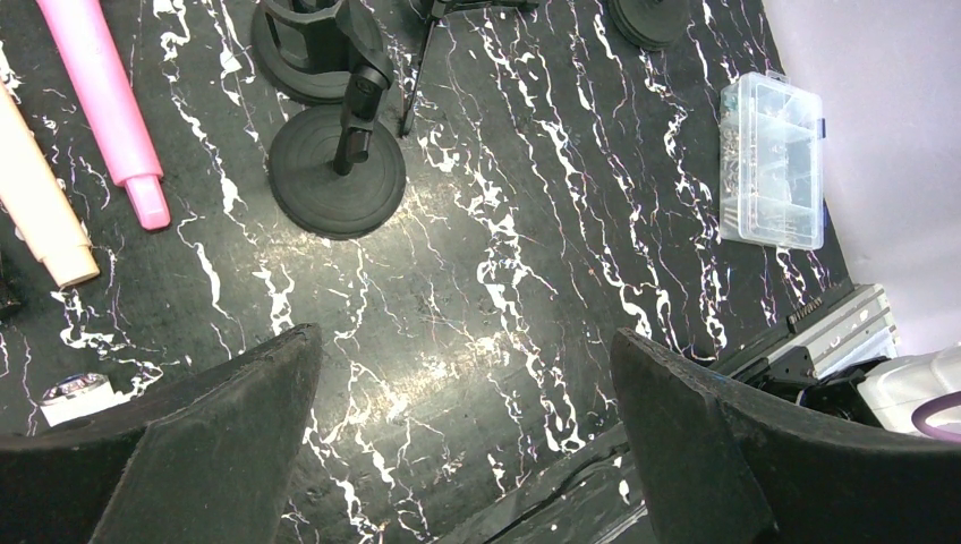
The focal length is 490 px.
Hit the pink microphone at <104, 116> sideways toward the farthest side edge of the frame. Which way is that, left or right?
Answer:
right
If the camera panned right, would the beige microphone at <31, 195>'s distance from the centre of the view grow?
Answer:
yes
